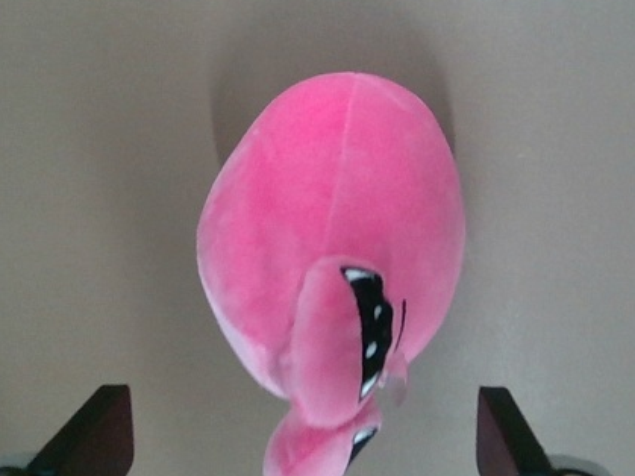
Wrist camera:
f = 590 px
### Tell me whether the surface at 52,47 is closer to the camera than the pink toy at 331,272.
No.

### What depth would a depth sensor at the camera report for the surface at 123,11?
367 millimeters.

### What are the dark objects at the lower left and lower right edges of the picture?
They are the two fingers of the gripper.

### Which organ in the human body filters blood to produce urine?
The kidney.

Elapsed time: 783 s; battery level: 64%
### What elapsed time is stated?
The stated elapsed time is 783 s.

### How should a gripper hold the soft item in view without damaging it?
Gently, with a light squeeze.

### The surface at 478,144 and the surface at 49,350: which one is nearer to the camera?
The surface at 478,144.

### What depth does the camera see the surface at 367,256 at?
254 millimeters.

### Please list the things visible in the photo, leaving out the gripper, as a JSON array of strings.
["pink plush toy", "plain grey-beige surface"]

